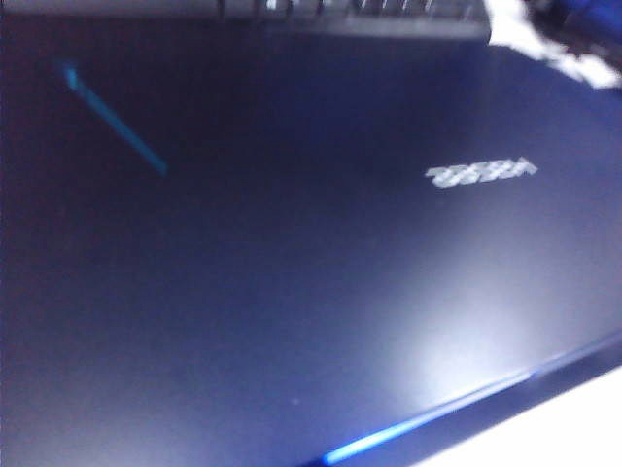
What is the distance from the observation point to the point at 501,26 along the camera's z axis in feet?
1.383
